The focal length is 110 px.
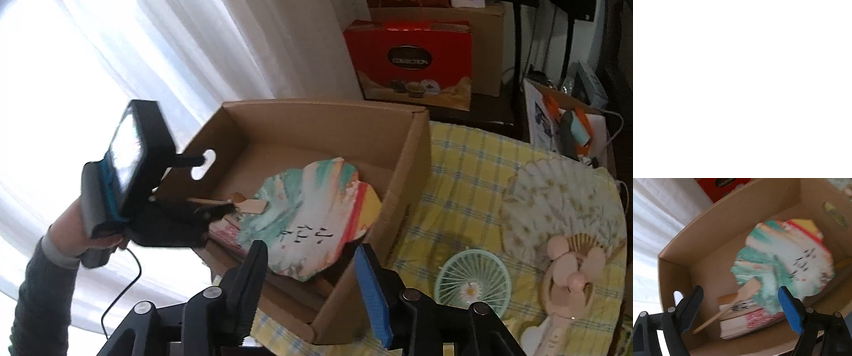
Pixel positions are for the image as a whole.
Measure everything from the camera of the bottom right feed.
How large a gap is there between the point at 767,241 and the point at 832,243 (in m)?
0.156

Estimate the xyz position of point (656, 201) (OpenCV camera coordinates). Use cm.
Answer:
(-22.2, -16.4, 18.1)

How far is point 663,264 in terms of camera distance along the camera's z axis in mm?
224

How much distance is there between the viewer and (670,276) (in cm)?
23.1

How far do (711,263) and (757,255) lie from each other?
0.123m

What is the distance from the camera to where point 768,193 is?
8.08 inches

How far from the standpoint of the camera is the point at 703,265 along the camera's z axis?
11.17 inches

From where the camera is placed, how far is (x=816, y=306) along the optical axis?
6.48 inches

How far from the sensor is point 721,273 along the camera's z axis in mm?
261

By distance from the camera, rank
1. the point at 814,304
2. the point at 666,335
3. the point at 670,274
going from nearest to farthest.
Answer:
1. the point at 666,335
2. the point at 814,304
3. the point at 670,274

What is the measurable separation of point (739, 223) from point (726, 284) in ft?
0.479

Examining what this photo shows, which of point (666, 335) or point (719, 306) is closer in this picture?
point (666, 335)

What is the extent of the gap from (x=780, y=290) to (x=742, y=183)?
61.9cm

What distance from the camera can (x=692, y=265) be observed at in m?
0.298

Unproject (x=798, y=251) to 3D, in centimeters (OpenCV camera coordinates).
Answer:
(10.7, -2.7, 19.1)

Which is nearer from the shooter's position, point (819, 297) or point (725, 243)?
point (819, 297)

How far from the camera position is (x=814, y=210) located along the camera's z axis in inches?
8.26
